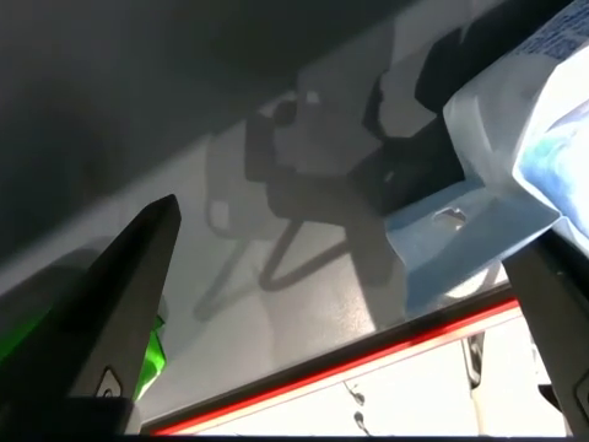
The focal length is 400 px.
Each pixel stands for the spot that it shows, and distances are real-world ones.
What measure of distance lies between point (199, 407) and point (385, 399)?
0.110 metres

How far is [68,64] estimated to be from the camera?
0.765 feet

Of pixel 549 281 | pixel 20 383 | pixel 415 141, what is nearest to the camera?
pixel 20 383

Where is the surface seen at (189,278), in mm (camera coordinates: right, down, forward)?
(-59, 32, 228)

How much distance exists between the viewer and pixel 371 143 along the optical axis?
197 millimetres

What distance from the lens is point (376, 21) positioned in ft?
0.618

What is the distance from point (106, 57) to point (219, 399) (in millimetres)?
204

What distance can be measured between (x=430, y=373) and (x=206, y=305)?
126 mm

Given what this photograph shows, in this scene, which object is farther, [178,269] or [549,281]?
[178,269]

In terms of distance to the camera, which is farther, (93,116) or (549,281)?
(93,116)

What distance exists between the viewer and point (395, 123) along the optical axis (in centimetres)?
19.4

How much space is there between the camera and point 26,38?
0.238 metres

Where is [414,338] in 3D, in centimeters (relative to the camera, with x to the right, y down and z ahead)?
(6.0, 5.9, 20.0)

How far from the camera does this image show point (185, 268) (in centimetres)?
22.8

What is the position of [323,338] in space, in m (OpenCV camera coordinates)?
(0.015, 0.062, 0.211)

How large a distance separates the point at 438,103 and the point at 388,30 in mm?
42

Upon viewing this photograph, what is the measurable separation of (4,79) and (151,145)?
106mm

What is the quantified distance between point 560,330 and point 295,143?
146 mm

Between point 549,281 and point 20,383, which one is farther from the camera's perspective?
point 549,281

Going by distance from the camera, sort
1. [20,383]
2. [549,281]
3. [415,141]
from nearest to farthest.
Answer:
[20,383] < [549,281] < [415,141]

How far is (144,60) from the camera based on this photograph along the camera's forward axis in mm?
220

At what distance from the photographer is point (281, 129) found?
0.677ft

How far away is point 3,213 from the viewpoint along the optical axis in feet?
0.855
